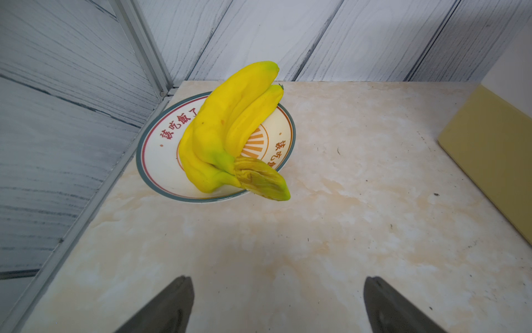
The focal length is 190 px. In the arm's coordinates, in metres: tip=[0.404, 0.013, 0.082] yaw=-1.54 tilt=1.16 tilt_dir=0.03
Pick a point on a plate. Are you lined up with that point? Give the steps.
Plate: at (270, 142)
Going straight down, the gripper lands at: (273, 304)
Error right in the picture: about -0.002 m
Error up in the picture: about 0.170 m
Picture right, in the arm's axes = (cos(yaw), sin(yaw)) = (cos(-1.54), sin(-1.54)) = (0.031, -1.000)
Picture up, in the arm's axes = (-sin(yaw), cos(yaw)) = (1.000, 0.031)
Move = error right * picture right + error up * picture up = -0.002 * (0.031, -1.000) + 0.170 * (1.000, 0.031) = (0.170, 0.007) m
Goal = tip + move = (0.404, 0.013) + (0.170, 0.007) = (0.574, 0.020) m
Length of the move = sqrt(0.170^2 + 0.007^2) = 0.170 m
Lined up (within 0.02 m)? 0.170 >= 0.02, so no
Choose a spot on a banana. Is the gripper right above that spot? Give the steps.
Banana: at (261, 108)
Going straight down, the gripper lands at: (273, 304)
Error right in the picture: about -0.014 m
Error up in the picture: about 0.200 m
Picture right, in the arm's axes = (cos(yaw), sin(yaw)) = (cos(-1.54), sin(-1.54)) = (0.031, -1.000)
Picture up, in the arm's axes = (-sin(yaw), cos(yaw)) = (1.000, 0.031)
Move = error right * picture right + error up * picture up = -0.014 * (0.031, -1.000) + 0.200 * (1.000, 0.031) = (0.200, 0.020) m
Goal = tip + move = (0.404, 0.013) + (0.200, 0.020) = (0.604, 0.033) m
Length of the move = sqrt(0.200^2 + 0.020^2) = 0.201 m
Lined up (within 0.02 m)? 0.201 >= 0.02, so no
